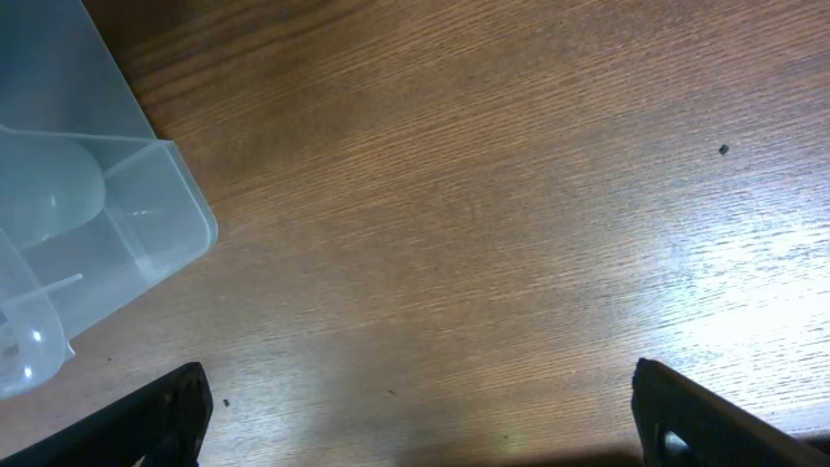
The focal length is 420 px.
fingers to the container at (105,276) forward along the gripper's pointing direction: 7.6 inches
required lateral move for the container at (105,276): left
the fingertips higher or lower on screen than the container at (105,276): lower
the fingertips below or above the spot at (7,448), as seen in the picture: above
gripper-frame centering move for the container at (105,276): left: 8.9 inches; down: 3.4 inches
